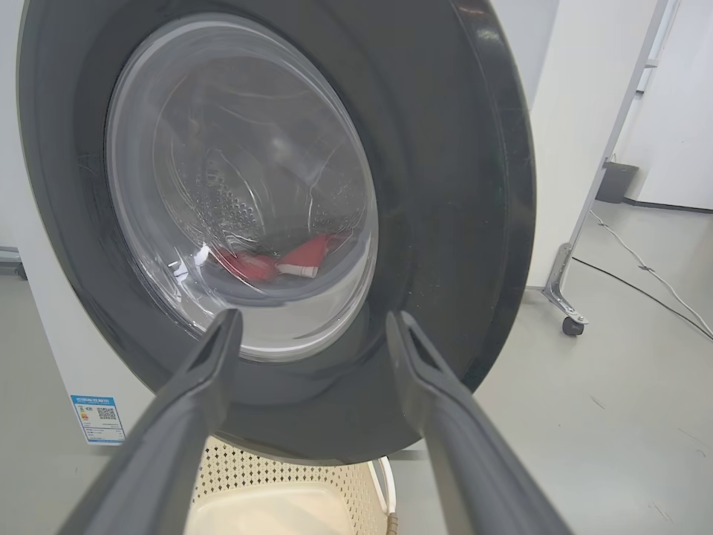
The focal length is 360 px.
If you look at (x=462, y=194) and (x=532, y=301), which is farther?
(x=532, y=301)

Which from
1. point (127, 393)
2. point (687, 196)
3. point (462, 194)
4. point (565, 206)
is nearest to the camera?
point (462, 194)

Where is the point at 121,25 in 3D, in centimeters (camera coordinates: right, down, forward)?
(-21.3, -22.1, 31.2)

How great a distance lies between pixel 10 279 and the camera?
1.00 metres

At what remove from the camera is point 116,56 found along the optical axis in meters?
0.33

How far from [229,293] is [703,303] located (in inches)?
68.38

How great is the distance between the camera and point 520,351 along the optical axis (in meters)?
1.00

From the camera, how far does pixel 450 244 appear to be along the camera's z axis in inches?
8.89

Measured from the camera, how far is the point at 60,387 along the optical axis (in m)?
0.67

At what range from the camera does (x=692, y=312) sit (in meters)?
1.32

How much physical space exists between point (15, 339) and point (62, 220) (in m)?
0.67

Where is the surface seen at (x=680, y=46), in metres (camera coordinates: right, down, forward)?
(2.082, -1.423, 2.451)

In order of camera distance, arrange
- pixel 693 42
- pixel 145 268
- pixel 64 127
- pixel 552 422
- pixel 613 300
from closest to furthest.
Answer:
pixel 64 127 < pixel 145 268 < pixel 552 422 < pixel 613 300 < pixel 693 42

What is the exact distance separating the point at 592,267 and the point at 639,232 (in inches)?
35.36

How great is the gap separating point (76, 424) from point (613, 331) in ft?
4.63

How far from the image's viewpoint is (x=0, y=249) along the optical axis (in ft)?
3.29

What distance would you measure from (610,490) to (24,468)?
992 millimetres

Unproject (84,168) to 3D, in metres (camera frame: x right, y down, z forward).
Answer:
(-0.287, -0.106, 0.358)

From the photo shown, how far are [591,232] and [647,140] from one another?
1.23 m

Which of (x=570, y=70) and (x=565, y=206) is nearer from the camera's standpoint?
(x=570, y=70)

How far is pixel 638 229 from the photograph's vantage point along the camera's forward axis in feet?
7.49

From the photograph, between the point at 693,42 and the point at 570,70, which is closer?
the point at 570,70

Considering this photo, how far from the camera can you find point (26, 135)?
331mm
